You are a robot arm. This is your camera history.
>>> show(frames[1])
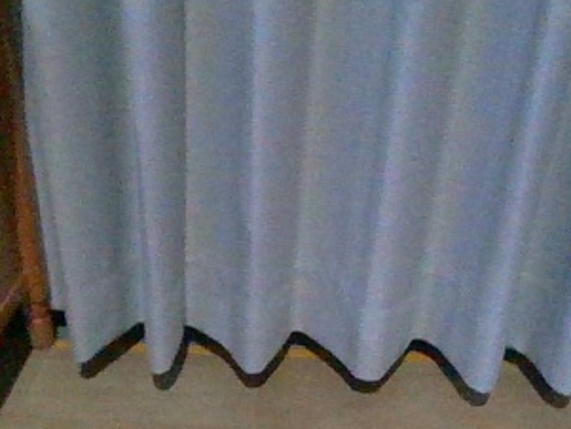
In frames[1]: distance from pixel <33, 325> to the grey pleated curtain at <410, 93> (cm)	58.3
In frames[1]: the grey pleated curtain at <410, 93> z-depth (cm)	77.7
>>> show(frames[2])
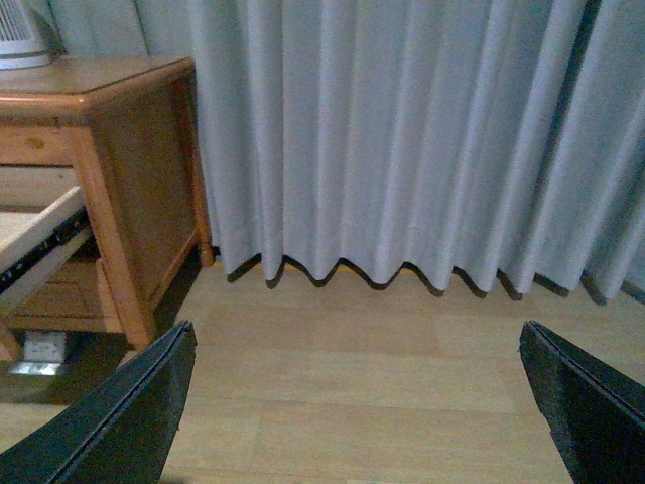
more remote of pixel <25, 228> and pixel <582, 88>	pixel <582, 88>
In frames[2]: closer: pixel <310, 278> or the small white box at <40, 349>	small white box at <40, 349>
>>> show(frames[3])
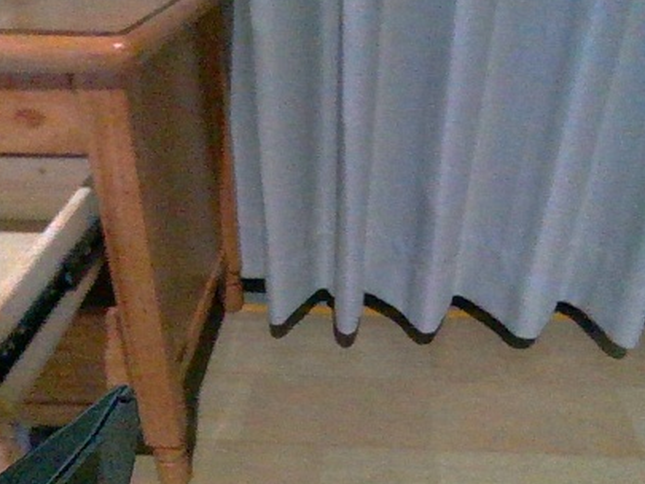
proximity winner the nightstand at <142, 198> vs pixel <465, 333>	nightstand at <142, 198>
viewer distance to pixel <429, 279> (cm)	88.3
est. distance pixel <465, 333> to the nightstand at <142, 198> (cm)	64.3
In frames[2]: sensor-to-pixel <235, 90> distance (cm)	77.7
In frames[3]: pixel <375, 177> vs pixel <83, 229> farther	pixel <375, 177>
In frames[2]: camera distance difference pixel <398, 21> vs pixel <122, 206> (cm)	10.8
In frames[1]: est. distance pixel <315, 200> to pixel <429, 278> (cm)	16.8
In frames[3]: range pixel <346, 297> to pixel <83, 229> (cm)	47.8
